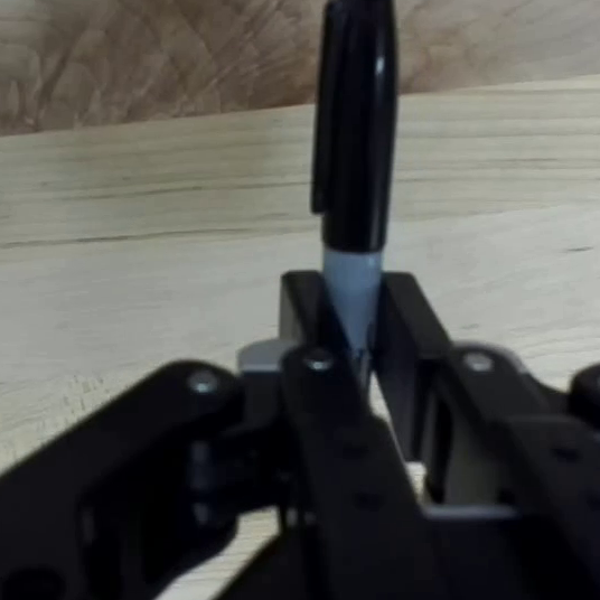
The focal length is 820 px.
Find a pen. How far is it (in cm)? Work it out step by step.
Position in the image: (356, 112)
Opposite edges: (311, 179), (389, 184)
Span in the image = sqrt((389 - 311)**2 + (184 - 179)**2) = 78 px
Actual span ~ 1.5 cm
Distance from the camera = focal length * actual span / span in the image = 820 * 1.5 / 78 = 15.8 cm
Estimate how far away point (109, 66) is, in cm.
26.9
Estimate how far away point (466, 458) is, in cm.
11.9
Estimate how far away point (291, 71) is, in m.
0.270
